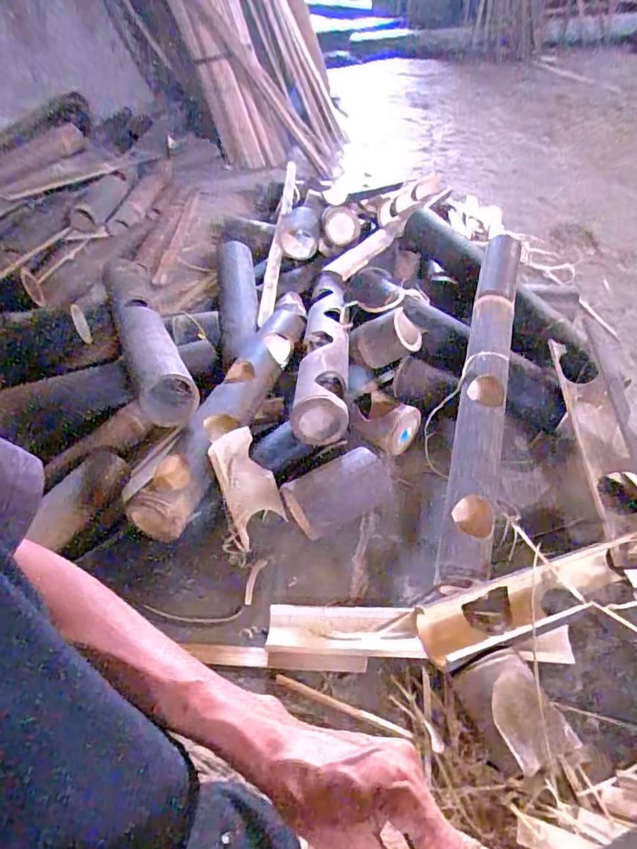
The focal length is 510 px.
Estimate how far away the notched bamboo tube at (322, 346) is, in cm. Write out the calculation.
Edge pixels: (324, 271), (320, 446)
Physical span ≈ 28.8 cm
Span in pixels = √((324 − 320)² + (446 − 271)²) = 175 px
Distance from the camera = focal length × physical span ÷ span in pixels = 510 × 28.8 ÷ 175 = 83.9 cm
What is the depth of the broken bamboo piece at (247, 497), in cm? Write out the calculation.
Edge pixels: (212, 442), (249, 549)
Physical span ≈ 15.1 cm
Span in pixels = √((249 − 212)² + (549 − 442)²) = 113 px
Distance from the camera = focal length × physical span ÷ span in pixels = 510 × 15.1 ÷ 113 = 68.2 cm
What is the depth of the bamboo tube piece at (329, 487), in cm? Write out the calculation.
Edge pixels: (291, 517), (389, 467)
Physical span ≈ 15.5 cm
Span in pixels = √((389 − 291)² + (517 − 467)²) = 110 px
Distance from the camera = focal length × physical span ÷ span in pixels = 510 × 15.5 ÷ 110 = 71.9 cm
